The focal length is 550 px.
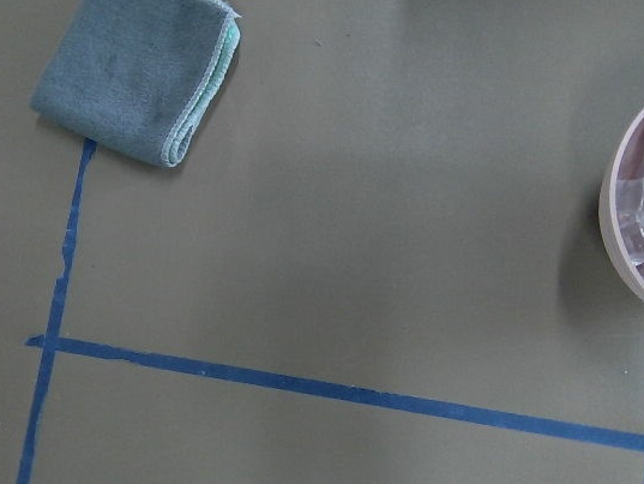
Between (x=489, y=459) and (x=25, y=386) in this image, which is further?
(x=25, y=386)

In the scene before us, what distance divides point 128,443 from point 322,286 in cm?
16.8

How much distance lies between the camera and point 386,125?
14.90 inches

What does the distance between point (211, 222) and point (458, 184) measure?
0.556 feet

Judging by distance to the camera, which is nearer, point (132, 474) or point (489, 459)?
point (489, 459)

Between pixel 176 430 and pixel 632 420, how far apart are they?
289mm

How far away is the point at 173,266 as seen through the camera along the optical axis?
0.383 metres

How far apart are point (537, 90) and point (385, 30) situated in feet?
0.363

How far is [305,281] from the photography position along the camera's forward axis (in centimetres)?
37.1

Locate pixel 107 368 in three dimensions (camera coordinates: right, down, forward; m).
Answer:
(-0.148, 0.087, 0.380)

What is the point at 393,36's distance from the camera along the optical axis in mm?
385

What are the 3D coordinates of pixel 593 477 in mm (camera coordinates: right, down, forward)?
(165, 143, 338)

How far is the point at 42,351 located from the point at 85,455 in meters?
0.078

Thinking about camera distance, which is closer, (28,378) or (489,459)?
(489,459)

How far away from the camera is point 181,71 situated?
1.261ft

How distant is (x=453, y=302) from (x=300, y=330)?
0.102m

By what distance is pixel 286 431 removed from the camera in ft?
1.185

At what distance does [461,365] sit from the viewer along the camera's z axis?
1.162ft

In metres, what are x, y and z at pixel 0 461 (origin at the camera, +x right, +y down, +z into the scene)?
(-0.223, 0.153, 0.380)

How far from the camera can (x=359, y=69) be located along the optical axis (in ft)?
1.264

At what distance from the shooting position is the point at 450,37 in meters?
0.381
